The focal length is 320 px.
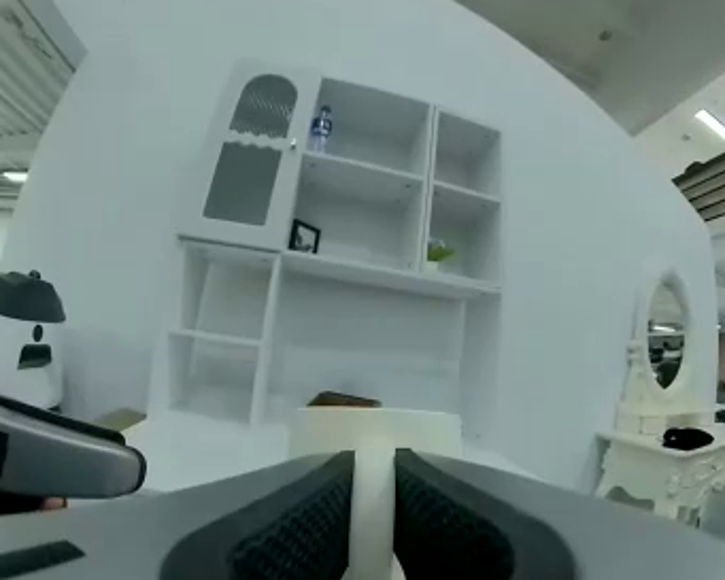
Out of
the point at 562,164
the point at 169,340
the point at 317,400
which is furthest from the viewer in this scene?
the point at 562,164

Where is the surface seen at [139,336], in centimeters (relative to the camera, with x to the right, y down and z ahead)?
(-82.7, 17.2, 105.6)

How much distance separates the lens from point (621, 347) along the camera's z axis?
4.204 feet

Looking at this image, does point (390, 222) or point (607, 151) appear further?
point (607, 151)

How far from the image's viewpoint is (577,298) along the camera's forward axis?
4.165 ft

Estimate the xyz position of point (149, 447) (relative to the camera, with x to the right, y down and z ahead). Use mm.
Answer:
(-455, 333, 577)

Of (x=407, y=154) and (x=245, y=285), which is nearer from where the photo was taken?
(x=245, y=285)

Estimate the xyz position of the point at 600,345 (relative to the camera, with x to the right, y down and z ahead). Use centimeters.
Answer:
(109.5, 25.5, 126.0)

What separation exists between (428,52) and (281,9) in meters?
0.785

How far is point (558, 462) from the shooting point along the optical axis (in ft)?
3.767

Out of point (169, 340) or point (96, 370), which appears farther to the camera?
point (96, 370)

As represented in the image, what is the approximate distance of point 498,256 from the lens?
3.285 ft

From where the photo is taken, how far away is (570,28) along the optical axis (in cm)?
330.9

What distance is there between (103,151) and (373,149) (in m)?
1.181

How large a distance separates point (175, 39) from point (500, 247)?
1800 mm

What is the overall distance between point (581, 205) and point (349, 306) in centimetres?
123.1

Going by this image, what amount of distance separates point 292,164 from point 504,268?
0.739 m

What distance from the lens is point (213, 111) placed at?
1.211 metres

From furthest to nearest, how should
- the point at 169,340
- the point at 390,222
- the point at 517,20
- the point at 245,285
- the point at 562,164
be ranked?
the point at 517,20
the point at 562,164
the point at 390,222
the point at 245,285
the point at 169,340

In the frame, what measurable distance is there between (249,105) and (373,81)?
660 mm

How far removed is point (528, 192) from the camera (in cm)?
130.9

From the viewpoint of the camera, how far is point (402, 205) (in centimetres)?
115.6

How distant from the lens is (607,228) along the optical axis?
4.473 ft
